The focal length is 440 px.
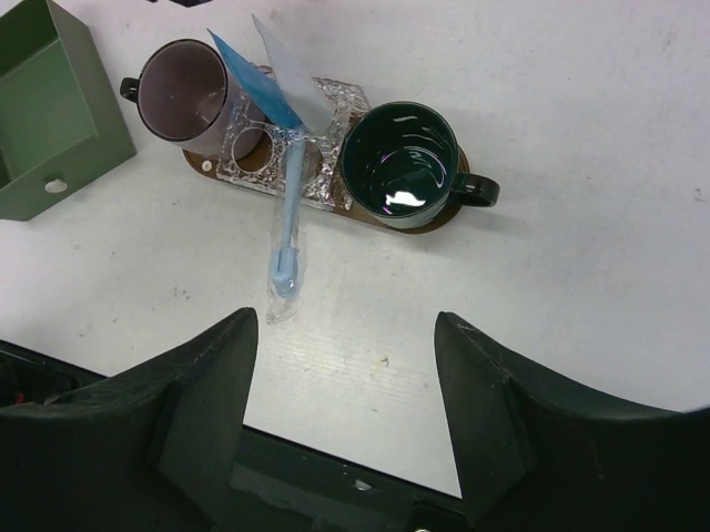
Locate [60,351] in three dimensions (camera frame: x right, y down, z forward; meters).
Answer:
(-0.356, 0.106, 0.526)

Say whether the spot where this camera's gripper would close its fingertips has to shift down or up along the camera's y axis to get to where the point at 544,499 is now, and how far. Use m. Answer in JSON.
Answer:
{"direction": "down", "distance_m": 0.018}

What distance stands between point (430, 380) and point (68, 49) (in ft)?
1.72

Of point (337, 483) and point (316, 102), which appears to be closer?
point (316, 102)

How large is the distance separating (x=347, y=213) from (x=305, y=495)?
0.29m

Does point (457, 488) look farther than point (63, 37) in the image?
No

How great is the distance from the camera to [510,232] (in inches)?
16.04

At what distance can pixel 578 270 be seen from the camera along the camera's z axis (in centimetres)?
39.1

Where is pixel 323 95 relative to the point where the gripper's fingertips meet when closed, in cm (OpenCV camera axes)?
(-1.9, -14.4, 17.5)

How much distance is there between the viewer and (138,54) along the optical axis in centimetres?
51.7

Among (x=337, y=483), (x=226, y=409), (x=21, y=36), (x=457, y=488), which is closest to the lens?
(x=226, y=409)

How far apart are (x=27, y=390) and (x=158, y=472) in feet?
1.92

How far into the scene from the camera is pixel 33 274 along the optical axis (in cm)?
54.1

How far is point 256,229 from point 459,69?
0.26 metres

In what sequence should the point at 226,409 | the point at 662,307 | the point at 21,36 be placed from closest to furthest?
the point at 226,409, the point at 662,307, the point at 21,36

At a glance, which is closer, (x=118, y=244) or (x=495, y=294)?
(x=495, y=294)

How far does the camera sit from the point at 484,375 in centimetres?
9.5

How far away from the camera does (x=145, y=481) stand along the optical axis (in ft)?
0.23

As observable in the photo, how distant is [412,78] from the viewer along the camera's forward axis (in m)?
0.44

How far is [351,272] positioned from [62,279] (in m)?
0.36

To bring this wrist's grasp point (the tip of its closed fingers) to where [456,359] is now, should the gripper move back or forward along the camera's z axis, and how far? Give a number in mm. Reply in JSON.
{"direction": "back", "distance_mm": 30}

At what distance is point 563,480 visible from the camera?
0.06 metres

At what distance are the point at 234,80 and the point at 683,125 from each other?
0.39m

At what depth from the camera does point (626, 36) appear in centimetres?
39.1

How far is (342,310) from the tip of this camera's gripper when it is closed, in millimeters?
295

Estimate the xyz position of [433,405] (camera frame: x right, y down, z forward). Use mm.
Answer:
(77, 135, 417)

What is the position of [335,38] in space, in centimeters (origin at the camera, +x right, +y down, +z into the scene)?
(-1.8, -23.9, 45.8)
